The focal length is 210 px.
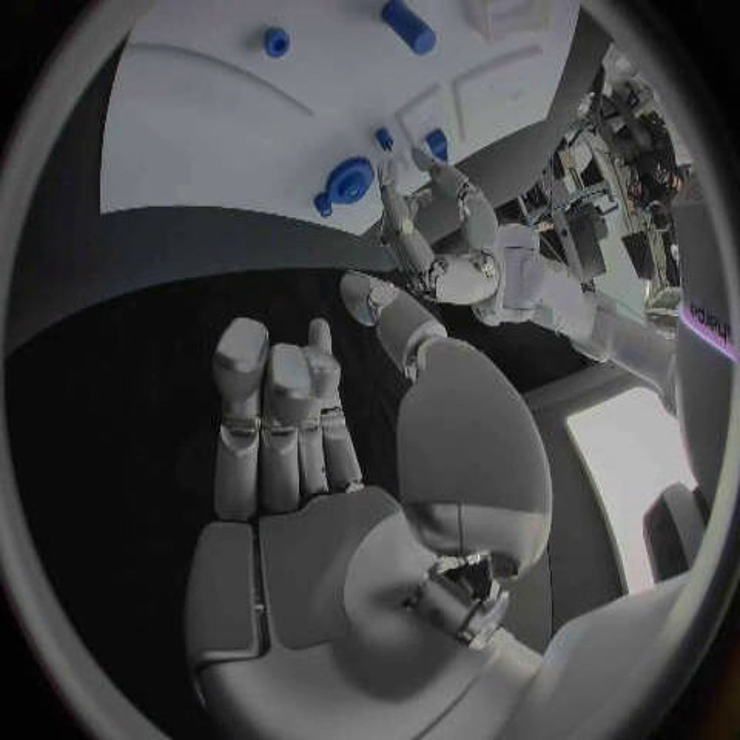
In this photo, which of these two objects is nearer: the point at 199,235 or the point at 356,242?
the point at 199,235

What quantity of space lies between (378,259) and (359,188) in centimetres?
41.6

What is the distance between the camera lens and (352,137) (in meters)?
0.162

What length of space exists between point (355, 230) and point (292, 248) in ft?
0.413

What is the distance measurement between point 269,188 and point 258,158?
0.041 m

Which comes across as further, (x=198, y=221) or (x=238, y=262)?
(x=238, y=262)

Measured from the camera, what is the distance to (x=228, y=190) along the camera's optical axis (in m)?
0.147

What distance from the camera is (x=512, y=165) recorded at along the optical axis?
11.97 inches

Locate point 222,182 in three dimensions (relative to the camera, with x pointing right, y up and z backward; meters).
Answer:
(-0.130, 0.137, -0.135)

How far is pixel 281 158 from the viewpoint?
0.487 feet

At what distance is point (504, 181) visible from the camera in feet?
1.225

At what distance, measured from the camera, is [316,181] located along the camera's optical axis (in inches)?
7.90

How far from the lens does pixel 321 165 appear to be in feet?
0.598

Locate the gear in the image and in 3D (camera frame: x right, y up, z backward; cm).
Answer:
[350,185], at (-1.6, 17.3, -21.0)

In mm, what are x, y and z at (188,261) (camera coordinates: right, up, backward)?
(-218, 107, -191)

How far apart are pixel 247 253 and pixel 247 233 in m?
0.041

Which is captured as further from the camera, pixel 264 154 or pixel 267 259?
pixel 267 259

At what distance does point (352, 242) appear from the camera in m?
0.422
